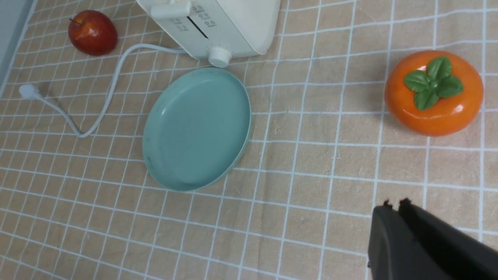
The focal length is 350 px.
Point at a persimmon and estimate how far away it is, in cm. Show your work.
Position in the image: (434, 88)
Edge pixels: (412, 130), (456, 54)
Apparent span = √((456 - 412)² + (130 - 54)²) = 88 px
Real span ≈ 8.0 cm
Distance = focal length × real span / apparent span = 350 × 8.0 / 88 = 31.8 cm
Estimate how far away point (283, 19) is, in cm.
51.4
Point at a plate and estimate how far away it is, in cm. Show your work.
Position in the image: (197, 123)
Edge pixels: (168, 189), (227, 71)
Apparent span = √((227 - 168)² + (189 - 71)²) = 132 px
Real span ≈ 18.5 cm
Distance = focal length × real span / apparent span = 350 × 18.5 / 132 = 49.1 cm
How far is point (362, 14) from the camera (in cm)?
45.6
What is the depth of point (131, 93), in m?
0.625
